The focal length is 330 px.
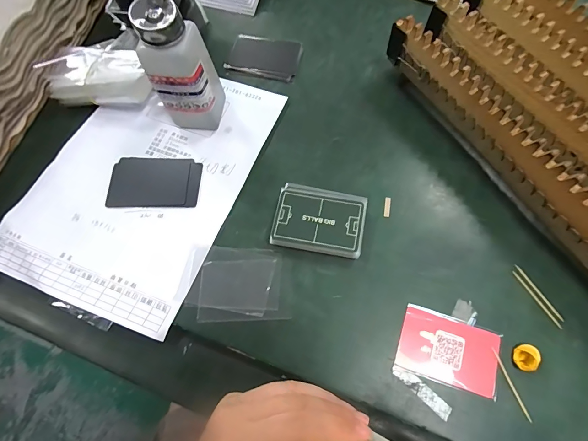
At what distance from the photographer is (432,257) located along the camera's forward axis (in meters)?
0.320

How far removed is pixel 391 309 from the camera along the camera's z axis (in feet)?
0.998

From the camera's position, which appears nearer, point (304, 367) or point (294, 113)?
point (304, 367)

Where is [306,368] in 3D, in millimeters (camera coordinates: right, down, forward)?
(12, 132, 295)

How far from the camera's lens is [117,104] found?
40.7 cm

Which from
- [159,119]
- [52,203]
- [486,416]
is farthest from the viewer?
[159,119]

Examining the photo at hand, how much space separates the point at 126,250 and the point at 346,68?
329 millimetres

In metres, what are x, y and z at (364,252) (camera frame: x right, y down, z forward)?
(0.072, 0.032, 0.325)

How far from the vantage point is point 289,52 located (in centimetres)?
42.7

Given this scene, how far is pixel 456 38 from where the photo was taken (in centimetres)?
35.4

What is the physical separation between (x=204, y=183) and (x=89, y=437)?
1032 mm

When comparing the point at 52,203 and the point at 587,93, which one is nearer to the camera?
the point at 587,93

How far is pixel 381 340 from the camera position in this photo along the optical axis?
0.296m

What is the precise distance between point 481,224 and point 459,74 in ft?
0.494

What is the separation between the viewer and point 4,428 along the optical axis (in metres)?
1.011

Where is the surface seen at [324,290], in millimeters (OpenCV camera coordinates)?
(30, 67, 317)

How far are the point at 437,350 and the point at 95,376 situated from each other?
114.9 centimetres

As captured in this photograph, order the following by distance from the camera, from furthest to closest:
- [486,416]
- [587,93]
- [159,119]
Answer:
[159,119], [587,93], [486,416]

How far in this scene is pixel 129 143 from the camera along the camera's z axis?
398 mm

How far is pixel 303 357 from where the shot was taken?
0.978 ft

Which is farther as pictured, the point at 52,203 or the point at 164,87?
the point at 52,203

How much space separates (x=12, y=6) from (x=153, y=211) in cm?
28.6

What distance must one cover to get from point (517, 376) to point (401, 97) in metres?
0.315
